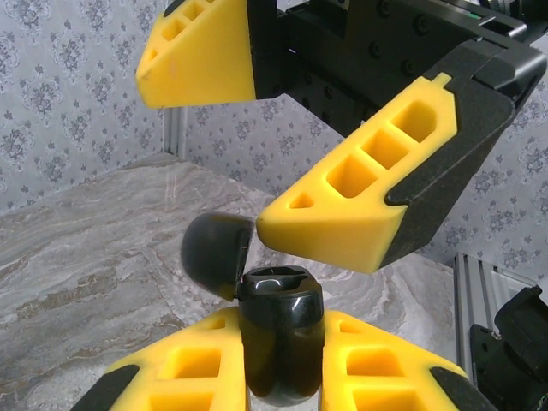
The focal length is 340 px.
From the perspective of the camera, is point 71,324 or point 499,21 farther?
point 71,324

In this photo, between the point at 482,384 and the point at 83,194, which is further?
the point at 83,194

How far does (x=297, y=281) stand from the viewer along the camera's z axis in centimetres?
8.1

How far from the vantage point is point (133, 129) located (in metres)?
0.749

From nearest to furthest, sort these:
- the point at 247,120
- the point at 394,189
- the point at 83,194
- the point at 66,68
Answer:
the point at 394,189
the point at 66,68
the point at 83,194
the point at 247,120

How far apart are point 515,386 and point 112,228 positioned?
0.589m

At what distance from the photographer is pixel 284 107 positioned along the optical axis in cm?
72.2

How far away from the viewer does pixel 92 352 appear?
37.1 centimetres

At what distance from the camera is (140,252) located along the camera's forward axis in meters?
0.519

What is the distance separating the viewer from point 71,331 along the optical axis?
38.7 centimetres

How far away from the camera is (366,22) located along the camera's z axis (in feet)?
0.416

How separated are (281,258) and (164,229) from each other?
0.676 feet

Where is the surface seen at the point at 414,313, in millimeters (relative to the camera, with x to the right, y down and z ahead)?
(223, 169, 523)

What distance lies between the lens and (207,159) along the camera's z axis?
87.6 cm

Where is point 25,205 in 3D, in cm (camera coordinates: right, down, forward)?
(-42.8, -0.1, 57.6)

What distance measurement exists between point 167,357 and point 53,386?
366mm

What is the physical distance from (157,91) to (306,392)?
12.9 cm
